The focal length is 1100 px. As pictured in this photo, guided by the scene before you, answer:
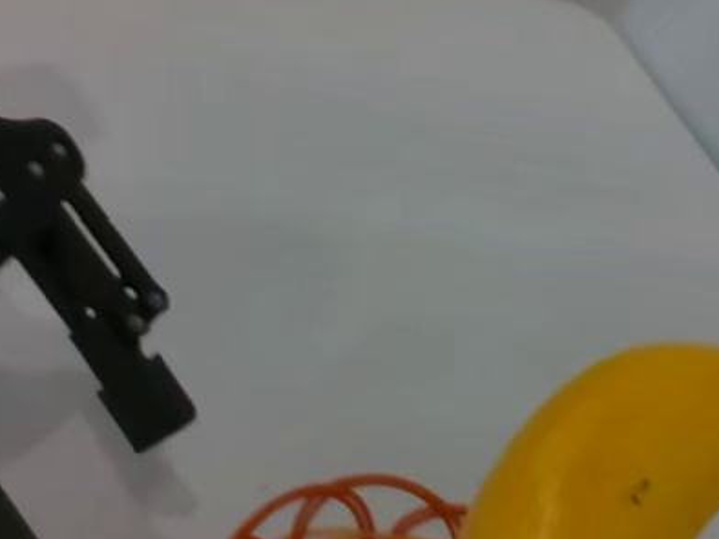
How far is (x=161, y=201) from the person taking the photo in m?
0.397

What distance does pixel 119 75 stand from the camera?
44.4 cm

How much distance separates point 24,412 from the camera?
1.024ft

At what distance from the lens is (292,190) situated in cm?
42.6

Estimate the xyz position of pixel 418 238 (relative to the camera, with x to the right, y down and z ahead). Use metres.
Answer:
(0.023, -0.012, 0.429)

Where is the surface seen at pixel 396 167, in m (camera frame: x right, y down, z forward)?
(0.015, -0.042, 0.459)

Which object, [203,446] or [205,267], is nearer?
[203,446]

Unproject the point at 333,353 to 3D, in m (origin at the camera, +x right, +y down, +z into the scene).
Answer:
(-0.009, 0.028, 0.369)

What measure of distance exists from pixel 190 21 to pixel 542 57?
183mm

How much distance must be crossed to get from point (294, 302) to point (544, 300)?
0.103m

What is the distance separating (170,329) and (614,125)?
0.275 m

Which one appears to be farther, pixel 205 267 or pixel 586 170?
pixel 586 170

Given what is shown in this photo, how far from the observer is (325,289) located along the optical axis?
1.283ft

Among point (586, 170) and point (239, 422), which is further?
point (586, 170)

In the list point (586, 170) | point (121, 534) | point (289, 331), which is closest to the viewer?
point (121, 534)

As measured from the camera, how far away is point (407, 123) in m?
0.485

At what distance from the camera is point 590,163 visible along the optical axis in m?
0.508

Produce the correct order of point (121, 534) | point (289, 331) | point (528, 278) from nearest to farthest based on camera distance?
1. point (121, 534)
2. point (289, 331)
3. point (528, 278)

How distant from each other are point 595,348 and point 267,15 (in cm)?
21.9

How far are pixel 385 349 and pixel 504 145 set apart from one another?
0.154 metres

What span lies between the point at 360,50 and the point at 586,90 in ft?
0.386

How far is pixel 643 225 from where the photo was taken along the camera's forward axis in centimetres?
48.4

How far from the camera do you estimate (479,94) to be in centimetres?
52.3
